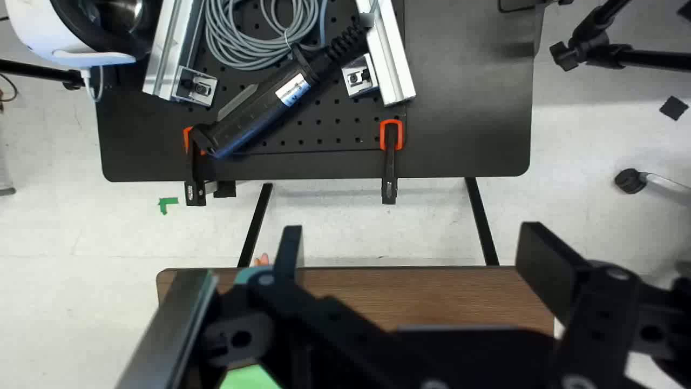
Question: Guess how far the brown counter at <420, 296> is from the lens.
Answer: 0.608 m.

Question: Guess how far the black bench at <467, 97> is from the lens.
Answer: 0.531 m.

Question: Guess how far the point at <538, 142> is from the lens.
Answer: 1.284 m.

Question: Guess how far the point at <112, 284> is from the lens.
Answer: 1.558 m.

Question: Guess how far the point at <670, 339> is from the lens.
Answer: 0.113 m.

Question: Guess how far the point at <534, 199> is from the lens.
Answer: 1.314 m.

